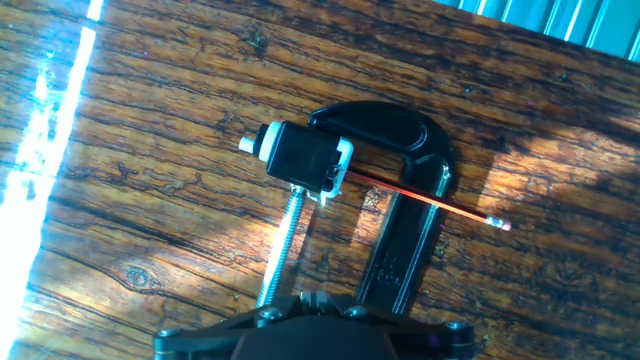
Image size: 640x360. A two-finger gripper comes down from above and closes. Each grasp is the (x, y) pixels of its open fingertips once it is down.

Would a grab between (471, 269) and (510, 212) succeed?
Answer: No

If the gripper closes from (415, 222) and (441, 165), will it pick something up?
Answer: Yes

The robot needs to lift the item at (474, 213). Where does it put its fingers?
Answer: [[416, 208], [429, 175]]

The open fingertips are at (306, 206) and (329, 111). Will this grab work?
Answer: Yes

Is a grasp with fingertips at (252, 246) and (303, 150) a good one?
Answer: No

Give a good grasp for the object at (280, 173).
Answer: [[290, 194], [314, 113]]

